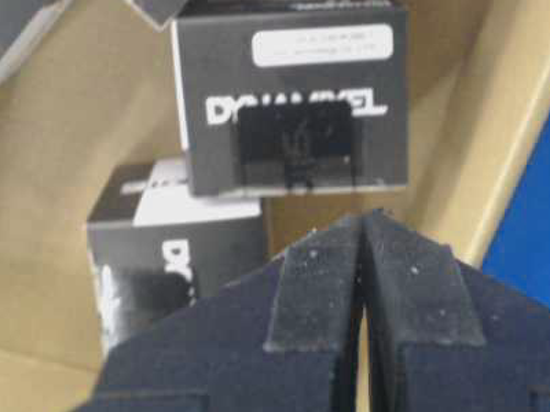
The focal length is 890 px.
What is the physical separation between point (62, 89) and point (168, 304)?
0.080m

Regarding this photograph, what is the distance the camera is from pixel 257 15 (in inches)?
8.78

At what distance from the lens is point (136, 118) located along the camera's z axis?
286 millimetres

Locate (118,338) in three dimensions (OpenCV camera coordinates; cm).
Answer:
(-4.4, 3.7, 25.4)

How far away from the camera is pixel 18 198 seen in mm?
295

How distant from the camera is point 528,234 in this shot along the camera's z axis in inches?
11.87

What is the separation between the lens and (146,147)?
0.948 ft

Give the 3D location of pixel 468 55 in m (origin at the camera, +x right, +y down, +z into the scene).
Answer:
(0.061, -0.047, 0.279)

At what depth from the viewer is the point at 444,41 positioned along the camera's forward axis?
27.8 cm

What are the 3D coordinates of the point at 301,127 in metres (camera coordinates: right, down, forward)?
(0.007, -0.020, 0.231)

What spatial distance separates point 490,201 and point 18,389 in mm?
167

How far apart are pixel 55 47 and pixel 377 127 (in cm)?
10.8

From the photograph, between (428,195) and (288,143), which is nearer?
(288,143)

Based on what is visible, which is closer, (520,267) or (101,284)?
(101,284)

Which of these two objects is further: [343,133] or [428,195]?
[428,195]

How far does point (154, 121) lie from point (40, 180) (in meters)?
0.042

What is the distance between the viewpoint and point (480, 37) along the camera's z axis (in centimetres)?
27.4

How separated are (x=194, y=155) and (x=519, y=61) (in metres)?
0.089

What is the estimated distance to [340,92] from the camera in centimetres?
22.8

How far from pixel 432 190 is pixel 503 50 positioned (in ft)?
0.170

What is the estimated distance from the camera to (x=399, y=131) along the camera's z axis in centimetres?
23.1
